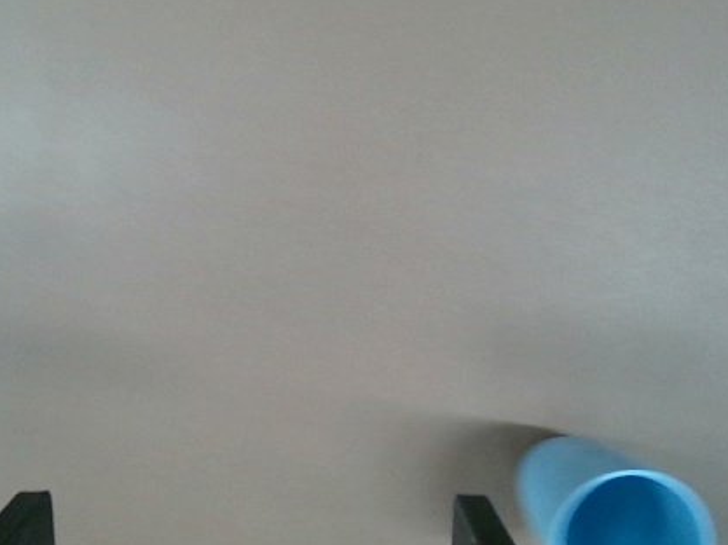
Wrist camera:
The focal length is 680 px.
<question>How far apart are the fingertips and the blue cup?</question>
<answer>30.6cm</answer>
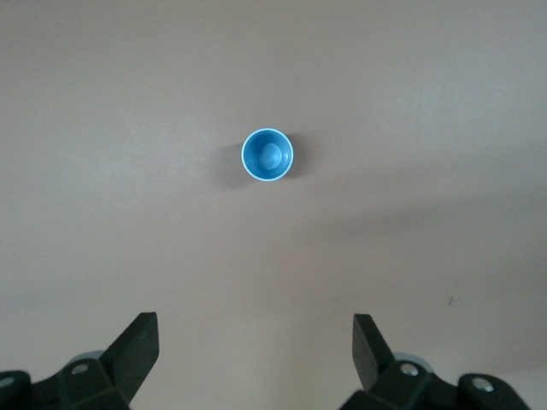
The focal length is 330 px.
<question>How far apart are the fingertips and the blue cup?</question>
<answer>43.8cm</answer>
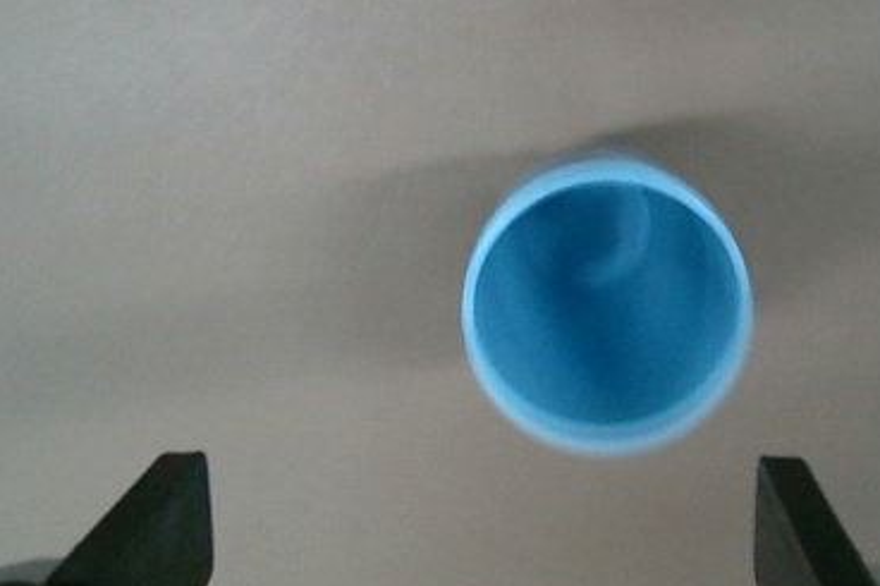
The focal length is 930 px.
<question>How far apart are the fingertips and the blue cup?</question>
<answer>18.1cm</answer>
